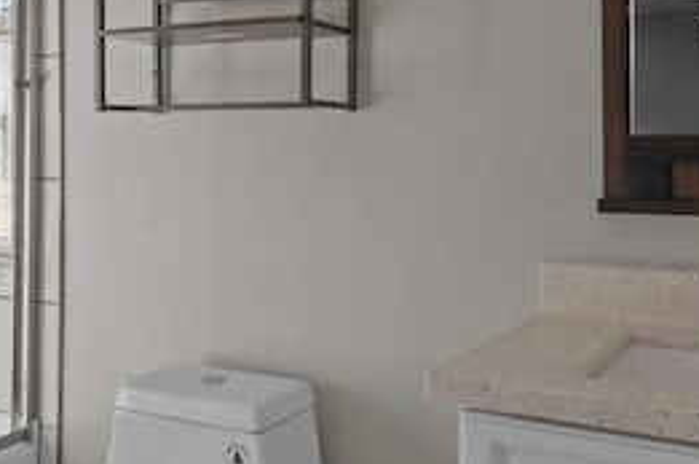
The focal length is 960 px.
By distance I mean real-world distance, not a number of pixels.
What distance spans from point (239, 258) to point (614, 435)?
3.51 ft

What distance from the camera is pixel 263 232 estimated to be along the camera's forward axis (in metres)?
2.10

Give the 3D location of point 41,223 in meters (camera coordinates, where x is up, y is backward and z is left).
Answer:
(0.02, -2.40, 0.78)

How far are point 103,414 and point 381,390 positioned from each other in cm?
78

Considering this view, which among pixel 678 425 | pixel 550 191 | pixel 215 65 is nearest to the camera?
pixel 678 425

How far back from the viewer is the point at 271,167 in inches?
81.7

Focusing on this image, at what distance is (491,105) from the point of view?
1.84 meters

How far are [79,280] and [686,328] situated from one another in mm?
1422

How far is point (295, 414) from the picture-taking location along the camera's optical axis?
1.98 metres

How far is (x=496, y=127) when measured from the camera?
6.03 ft

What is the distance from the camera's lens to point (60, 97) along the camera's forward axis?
234 cm

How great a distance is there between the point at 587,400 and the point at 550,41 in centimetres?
78

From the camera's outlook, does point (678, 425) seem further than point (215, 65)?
No

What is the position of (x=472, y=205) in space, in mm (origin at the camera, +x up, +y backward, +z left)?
(55, -1871, -237)

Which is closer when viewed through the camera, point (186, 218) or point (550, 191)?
point (550, 191)

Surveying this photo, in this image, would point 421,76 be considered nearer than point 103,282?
Yes

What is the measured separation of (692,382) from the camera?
158 cm

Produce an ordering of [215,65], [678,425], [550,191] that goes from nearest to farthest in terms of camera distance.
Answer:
1. [678,425]
2. [550,191]
3. [215,65]

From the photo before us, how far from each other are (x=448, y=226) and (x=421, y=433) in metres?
0.42

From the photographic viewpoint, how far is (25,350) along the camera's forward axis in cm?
241

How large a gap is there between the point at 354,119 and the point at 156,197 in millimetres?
549

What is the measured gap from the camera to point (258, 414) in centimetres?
189

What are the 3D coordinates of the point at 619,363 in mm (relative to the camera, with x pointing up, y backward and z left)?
(-208, -1573, -432)
